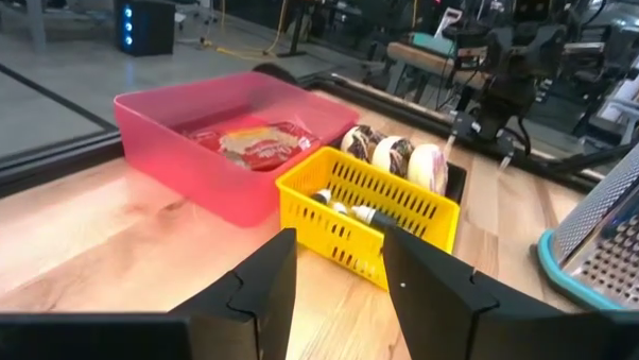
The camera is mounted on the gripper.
I need the depth offset of the spot at (13,88) relative to the spot at (608,211), please. Measure in cm. Leave out the unit. Answer: 188.4
Where along the depth axis is the spot at (167,164), counting from the camera, in cm? Leave out the unit. Answer: 32.4
Is distance camera to the spot at (456,254) smaller than 30 centimeters? Return a boolean. Answer: false
Give an estimate of the distance between the spot at (167,164) and the spot at (13,88). Measure in cm. Leave out the unit. Answer: 272.5
i need the depth for the spot at (243,209)
Measure in cm. Leave out the unit. Answer: 30.8
Say the depth of the spot at (110,119). Measure in cm. Leave out the unit. Answer: 219.7
From the spot at (110,119), how far is the spot at (608,211), in cm? Leave out the unit. Answer: 251.9
From this vantage point, how far off is the spot at (444,76), in cm? Leave out the unit. Answer: 188.2
